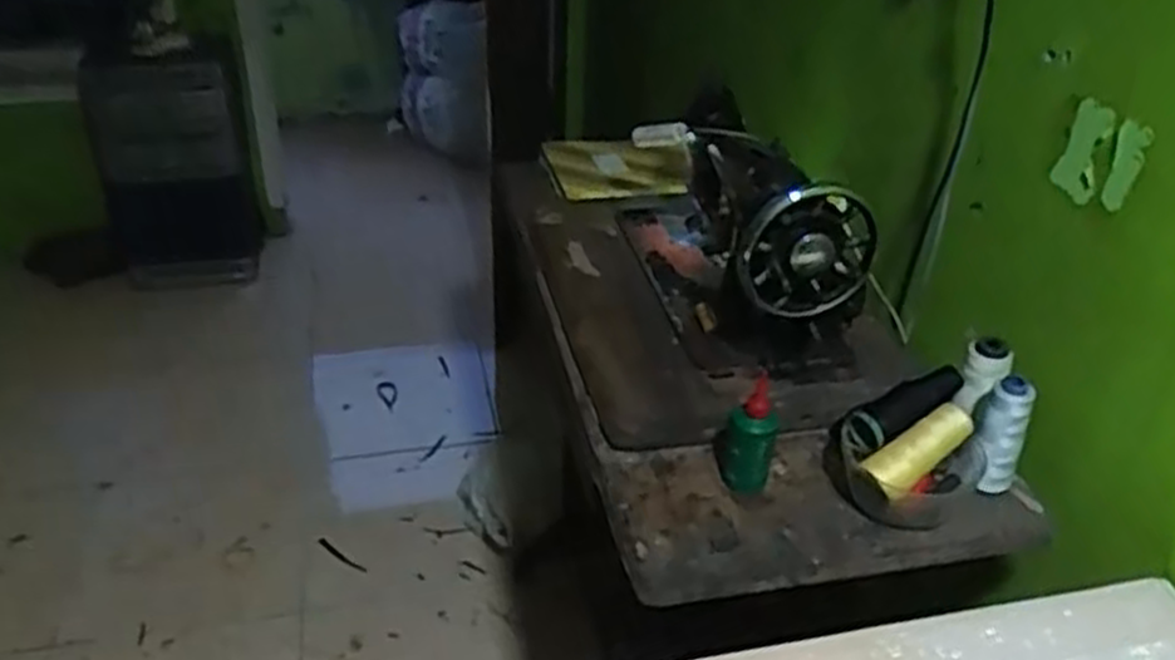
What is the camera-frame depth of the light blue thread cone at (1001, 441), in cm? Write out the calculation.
Edges: (1017, 374), (985, 493)
Real size across the view ≈ 11.2 cm
Size in pixels = √((1017 - 985)² + (493 - 374)²) = 123 px
Focal length ≈ 970 px
Depth = focal length × real size / size in pixels = 970 × 11.2 / 123 = 88.3 cm
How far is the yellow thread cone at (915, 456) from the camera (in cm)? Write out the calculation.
Edges: (876, 484), (971, 417)
Real size across the view ≈ 10.4 cm
Size in pixels = √((971 - 876)² + (484 - 417)²) = 116 px
Depth = focal length × real size / size in pixels = 970 × 10.4 / 116 = 87.0 cm
